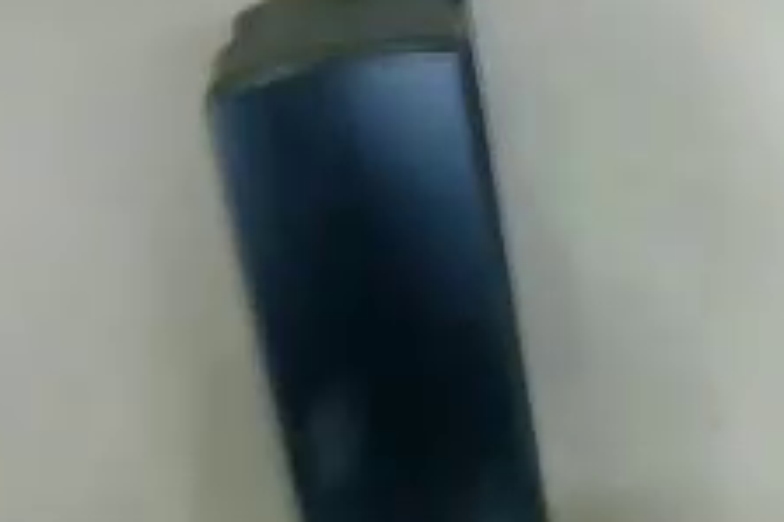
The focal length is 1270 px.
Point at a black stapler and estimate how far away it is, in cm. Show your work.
Pixel: (397, 418)
Edges: (280, 434), (525, 394)
Size in the image = sqrt((525 - 280)^2 + (434 - 394)^2) = 248 px
Actual size: about 2.7 cm
Distance = focal length * actual size / size in the image = 1270 * 2.7 / 248 = 13.8 cm
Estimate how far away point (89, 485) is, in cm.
19.4
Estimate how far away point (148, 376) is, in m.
0.190
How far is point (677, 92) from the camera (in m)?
0.179
